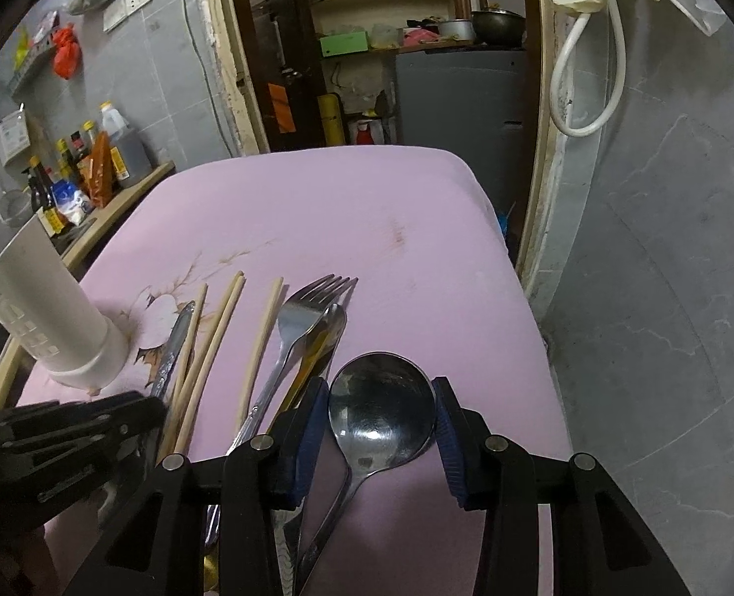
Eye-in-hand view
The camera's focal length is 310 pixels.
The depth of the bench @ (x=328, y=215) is 24.8 centimetres.
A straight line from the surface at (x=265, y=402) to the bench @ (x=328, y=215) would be 16.4 centimetres long.
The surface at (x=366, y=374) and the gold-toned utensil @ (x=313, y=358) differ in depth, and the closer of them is the surface at (x=366, y=374).
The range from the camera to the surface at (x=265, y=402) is 13.9 centimetres.
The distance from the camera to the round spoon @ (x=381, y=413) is 11.1 centimetres.
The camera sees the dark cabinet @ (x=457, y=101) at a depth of 80.5 centimetres.
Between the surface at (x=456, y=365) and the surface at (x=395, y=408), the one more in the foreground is the surface at (x=395, y=408).
